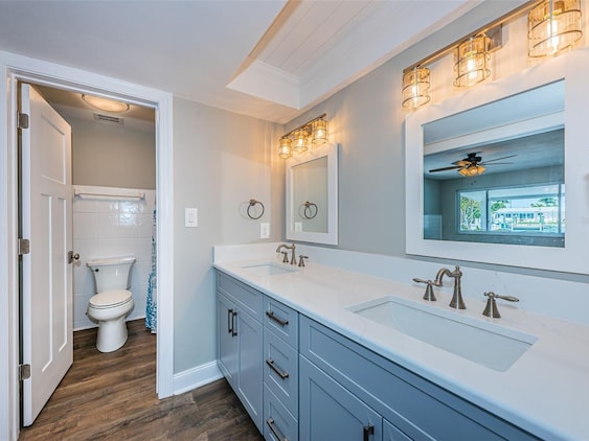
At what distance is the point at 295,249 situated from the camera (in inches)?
80.2

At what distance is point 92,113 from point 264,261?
231 cm

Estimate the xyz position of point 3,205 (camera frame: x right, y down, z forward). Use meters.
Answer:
(-1.51, -0.08, 1.23)

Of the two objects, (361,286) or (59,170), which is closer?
(361,286)

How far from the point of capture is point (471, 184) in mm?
1116

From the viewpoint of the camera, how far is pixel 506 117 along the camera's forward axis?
1.02 m

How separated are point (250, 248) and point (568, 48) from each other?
74.7 inches

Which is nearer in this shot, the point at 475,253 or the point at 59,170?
the point at 475,253

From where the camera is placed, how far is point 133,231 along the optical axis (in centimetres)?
281

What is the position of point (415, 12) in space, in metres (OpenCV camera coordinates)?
(0.56, -0.98, 1.20)

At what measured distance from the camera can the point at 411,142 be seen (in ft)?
4.24

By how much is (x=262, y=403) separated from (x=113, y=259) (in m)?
2.27

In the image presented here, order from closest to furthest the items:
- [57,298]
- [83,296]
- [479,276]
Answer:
[479,276] < [57,298] < [83,296]

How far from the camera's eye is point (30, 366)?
138 cm

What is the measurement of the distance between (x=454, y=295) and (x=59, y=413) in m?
2.32

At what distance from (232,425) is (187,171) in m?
1.63

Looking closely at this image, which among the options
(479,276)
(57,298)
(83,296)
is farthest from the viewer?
(83,296)

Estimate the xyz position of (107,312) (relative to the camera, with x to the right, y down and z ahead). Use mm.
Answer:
(-1622, 797, 2080)

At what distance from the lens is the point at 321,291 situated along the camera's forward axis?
1212 mm

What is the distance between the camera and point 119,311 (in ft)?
7.04

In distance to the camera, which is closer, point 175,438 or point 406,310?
point 406,310

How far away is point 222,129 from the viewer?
6.27 feet

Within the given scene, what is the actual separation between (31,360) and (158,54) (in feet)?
6.16
